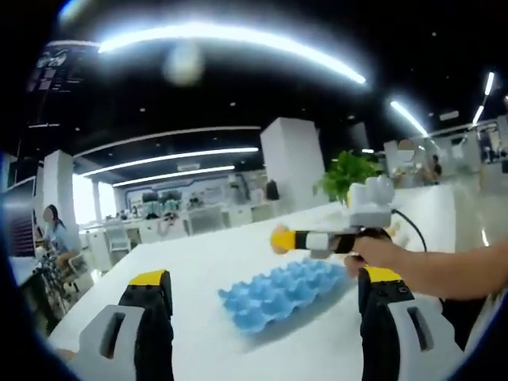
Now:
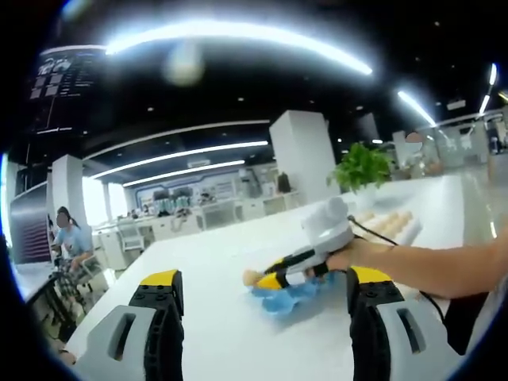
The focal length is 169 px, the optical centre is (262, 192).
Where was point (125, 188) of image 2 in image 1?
[114, 188]
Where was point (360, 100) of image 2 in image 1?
[352, 109]
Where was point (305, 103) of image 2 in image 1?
[297, 111]
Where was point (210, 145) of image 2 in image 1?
[201, 149]
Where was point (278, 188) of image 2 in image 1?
[266, 195]
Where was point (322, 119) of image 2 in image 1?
[313, 127]
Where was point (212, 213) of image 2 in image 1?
[198, 218]
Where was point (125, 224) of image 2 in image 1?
[113, 225]
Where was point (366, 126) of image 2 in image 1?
[356, 135]
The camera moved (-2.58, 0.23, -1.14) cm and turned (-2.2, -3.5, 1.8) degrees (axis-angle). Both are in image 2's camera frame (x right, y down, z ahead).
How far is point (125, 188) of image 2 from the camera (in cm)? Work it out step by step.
Same point in image 1: (114, 188)
Lens distortion: too large to triangulate
Depth ≈ 428.7 cm
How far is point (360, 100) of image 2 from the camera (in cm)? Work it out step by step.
Same point in image 1: (352, 109)
Lens distortion: too large to triangulate
Depth ≈ 346.1 cm
